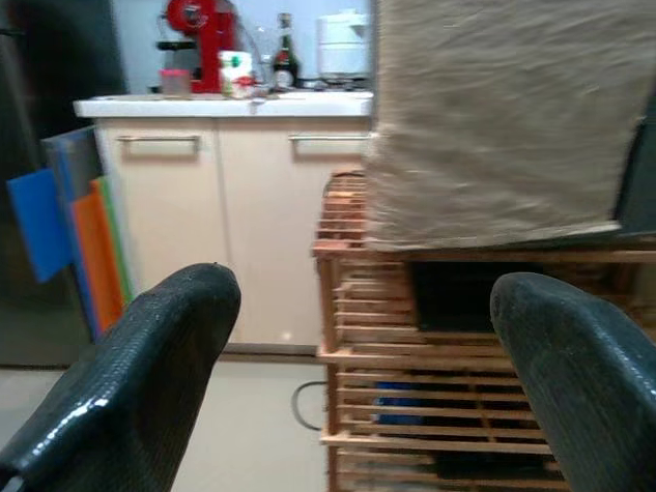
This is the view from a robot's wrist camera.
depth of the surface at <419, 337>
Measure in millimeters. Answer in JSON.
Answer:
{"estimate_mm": 752}
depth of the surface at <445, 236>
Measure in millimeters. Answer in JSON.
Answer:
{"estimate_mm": 530}
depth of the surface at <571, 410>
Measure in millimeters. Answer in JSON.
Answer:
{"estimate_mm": 73}
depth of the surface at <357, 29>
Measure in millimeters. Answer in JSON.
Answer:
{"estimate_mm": 1245}
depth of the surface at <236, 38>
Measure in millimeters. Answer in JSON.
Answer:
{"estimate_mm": 1292}
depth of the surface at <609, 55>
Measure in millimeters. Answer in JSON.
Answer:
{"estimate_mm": 458}
